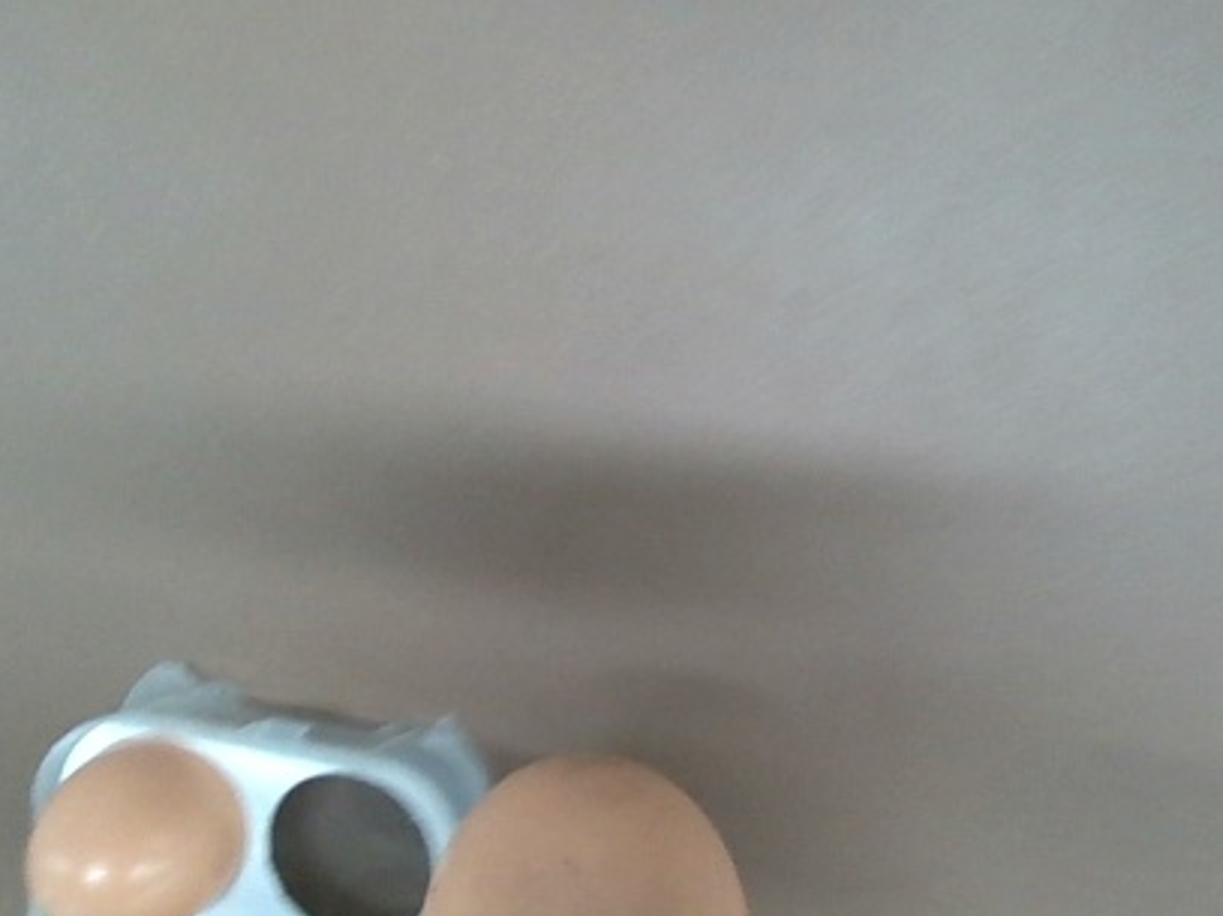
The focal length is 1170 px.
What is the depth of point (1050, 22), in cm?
24.8
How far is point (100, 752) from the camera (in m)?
0.266
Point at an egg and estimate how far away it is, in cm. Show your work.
Location: (139, 839)
Edge pixels: (73, 773), (194, 914)
Size in the image = √((194 − 73)² + (914 − 773)²) = 186 px
Actual size ≈ 4.1 cm
Depth = focal length × actual size / size in the image = 1170 × 4.1 / 186 = 25.8 cm
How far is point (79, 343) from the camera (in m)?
0.283
